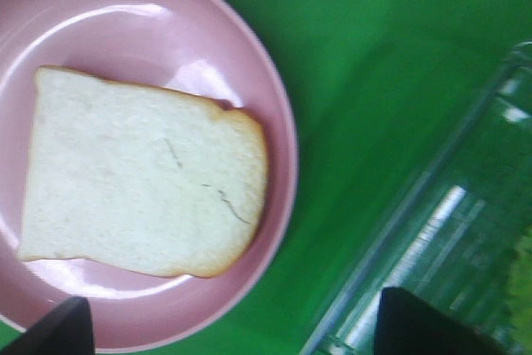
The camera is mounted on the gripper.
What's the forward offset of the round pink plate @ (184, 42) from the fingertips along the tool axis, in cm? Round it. 16
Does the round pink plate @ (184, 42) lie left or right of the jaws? left
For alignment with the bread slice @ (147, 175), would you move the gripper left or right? left
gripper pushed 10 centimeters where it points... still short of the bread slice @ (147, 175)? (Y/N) Y
